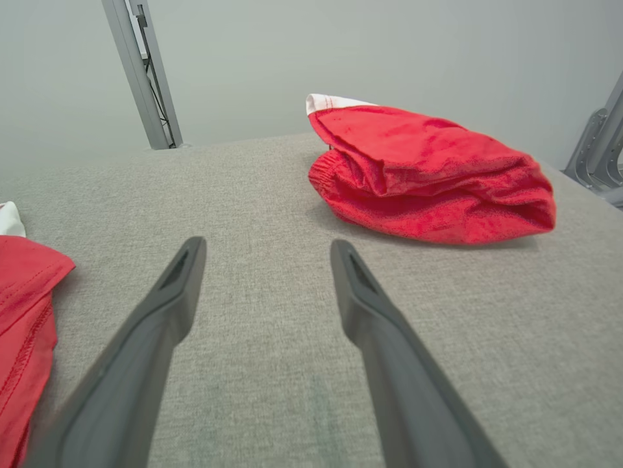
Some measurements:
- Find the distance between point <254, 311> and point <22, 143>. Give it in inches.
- approx 28.8 inches
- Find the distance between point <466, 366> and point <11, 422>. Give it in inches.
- approx 7.9 inches
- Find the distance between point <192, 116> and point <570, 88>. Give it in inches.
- approx 32.6 inches
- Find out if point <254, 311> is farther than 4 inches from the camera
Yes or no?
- Yes.
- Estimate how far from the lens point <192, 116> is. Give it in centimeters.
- 63.1 centimeters.
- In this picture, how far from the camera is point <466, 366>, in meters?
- I'd say 0.159 meters.
